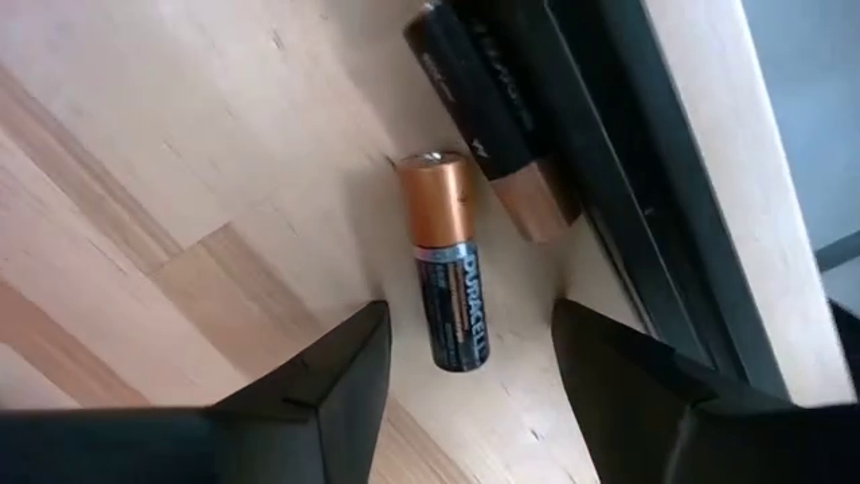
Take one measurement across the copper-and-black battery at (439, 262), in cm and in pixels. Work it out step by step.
Physical size ≈ 1.3 cm
Endpoints: (417, 267), (477, 255)
Apparent size = √((477 - 417)² + (267 - 255)²) = 61 px
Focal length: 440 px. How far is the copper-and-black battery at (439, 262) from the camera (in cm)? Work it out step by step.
Depth = focal length × physical size / apparent size = 440 × 1.3 / 61 = 9.4 cm
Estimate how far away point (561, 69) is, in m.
0.07
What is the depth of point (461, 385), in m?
0.11
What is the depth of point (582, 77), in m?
0.07
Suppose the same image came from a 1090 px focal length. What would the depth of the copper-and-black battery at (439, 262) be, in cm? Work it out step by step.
Depth = focal length × physical size / apparent size = 1090 × 1.3 / 61 = 23.2 cm
